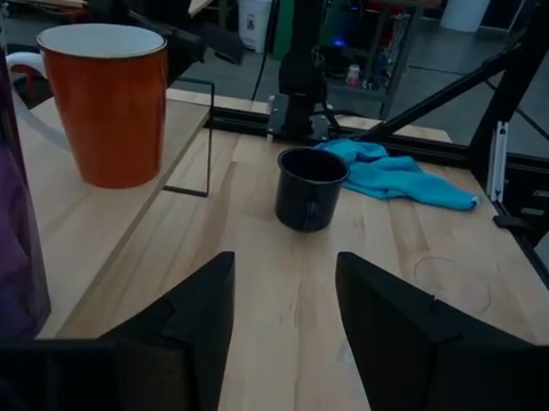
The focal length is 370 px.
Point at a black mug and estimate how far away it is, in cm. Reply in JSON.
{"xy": [308, 201], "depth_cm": 50.9}
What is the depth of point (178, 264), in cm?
46.7
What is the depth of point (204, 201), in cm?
57.8
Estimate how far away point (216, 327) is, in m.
0.077
